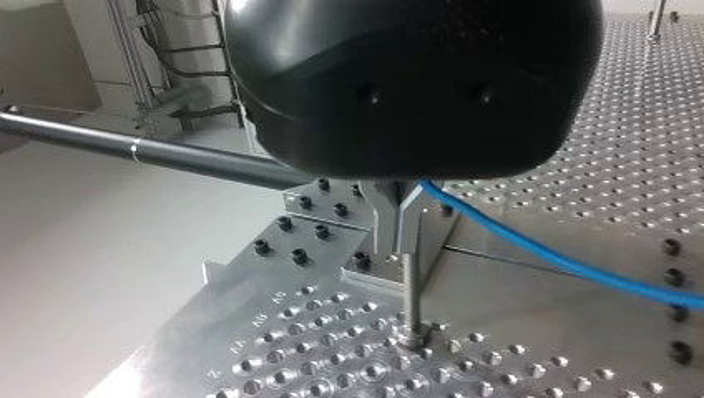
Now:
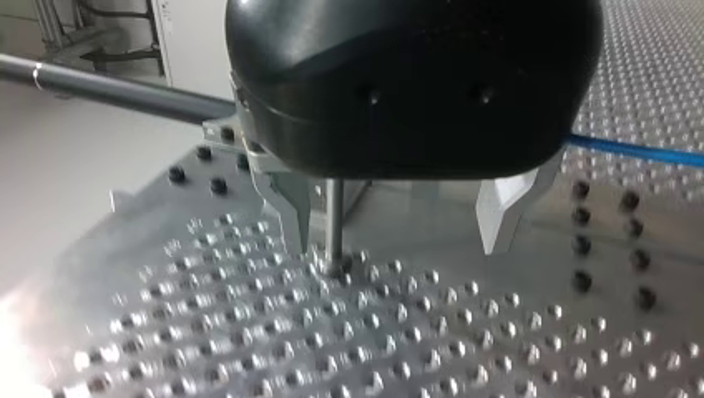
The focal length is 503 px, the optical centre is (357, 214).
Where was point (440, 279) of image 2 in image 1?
[526, 351]
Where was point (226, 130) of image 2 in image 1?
[304, 198]
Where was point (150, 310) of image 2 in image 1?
[241, 385]
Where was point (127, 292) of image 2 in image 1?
[220, 367]
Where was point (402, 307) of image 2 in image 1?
[487, 383]
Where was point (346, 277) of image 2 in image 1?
[426, 349]
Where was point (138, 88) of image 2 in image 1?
[224, 157]
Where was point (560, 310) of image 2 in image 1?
[658, 387]
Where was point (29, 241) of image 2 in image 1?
[125, 289]
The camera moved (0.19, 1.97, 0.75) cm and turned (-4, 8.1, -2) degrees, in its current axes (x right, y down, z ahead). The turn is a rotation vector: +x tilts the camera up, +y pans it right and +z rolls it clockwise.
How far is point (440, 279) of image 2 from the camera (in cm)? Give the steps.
In image 1: (526, 351)
Lens distortion: small
Without the rotation = (526, 351) rotated by (4, -8.1, 2) degrees = (444, 314)
Shift in y = 314 - 279 = 35 px
Pixels from centre = 314 - 214 = 100 px
Depth = (focal length * move down - pixels from centre * move ahead) / shift = (503 * 1.97 - 100 * 0.75) / 35 = (990.91 - 75) / 35 = 915.91 / 35 = 26.2 cm
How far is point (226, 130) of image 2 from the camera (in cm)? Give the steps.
In image 1: (304, 198)
Lens distortion: small
Without the rotation = (304, 198) rotated by (4, -8.1, 2) degrees = (231, 159)
Shift in y = 159 - 130 = 29 px
Pixels from centre = 159 - 214 = -55 px
Depth = (focal length * move down - pixels from centre * move ahead) / shift = (503 * 1.97 - (-55) * 0.75) / 29 = (990.91 - (-41.25)) / 29 = 1032.16 / 29 = 35.6 cm
